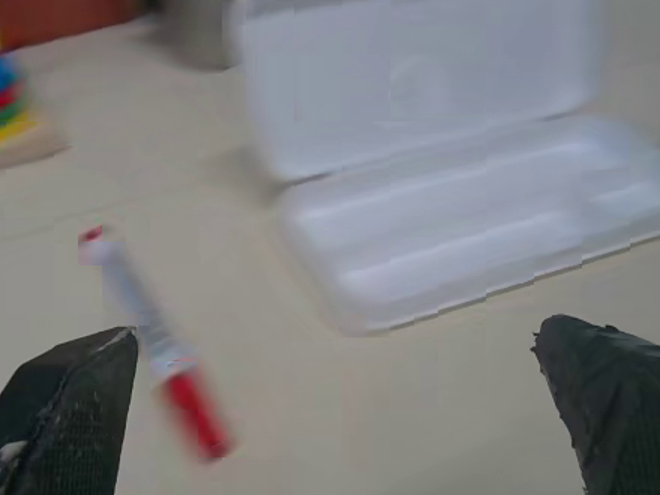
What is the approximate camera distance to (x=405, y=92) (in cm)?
32.0

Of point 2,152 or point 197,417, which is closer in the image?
point 197,417

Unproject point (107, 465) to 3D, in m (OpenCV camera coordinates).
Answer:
(-0.031, 0.031, 0.080)

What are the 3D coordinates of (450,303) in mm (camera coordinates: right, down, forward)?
(52, 25, 262)

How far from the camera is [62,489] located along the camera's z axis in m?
0.07

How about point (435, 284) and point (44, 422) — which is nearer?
point (44, 422)

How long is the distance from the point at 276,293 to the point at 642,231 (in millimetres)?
182

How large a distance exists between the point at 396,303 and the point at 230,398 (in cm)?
8.4

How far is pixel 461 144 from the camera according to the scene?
1.155 feet

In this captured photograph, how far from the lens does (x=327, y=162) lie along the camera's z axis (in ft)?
1.05

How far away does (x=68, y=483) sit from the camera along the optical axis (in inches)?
2.60

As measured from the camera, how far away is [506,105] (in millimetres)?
347

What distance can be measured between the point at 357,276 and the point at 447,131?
113 millimetres

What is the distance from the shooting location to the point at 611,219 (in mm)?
307

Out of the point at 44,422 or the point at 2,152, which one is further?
the point at 2,152

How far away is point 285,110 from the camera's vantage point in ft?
0.97

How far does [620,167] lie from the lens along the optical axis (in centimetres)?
34.7

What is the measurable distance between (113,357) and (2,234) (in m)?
0.25

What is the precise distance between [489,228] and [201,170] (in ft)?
0.53

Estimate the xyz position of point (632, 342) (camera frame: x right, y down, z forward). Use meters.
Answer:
(0.042, 0.013, 0.084)

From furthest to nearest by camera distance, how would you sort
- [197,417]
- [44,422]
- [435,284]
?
[435,284], [197,417], [44,422]

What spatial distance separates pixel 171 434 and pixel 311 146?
0.16 metres

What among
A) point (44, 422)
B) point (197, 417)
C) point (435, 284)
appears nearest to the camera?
point (44, 422)
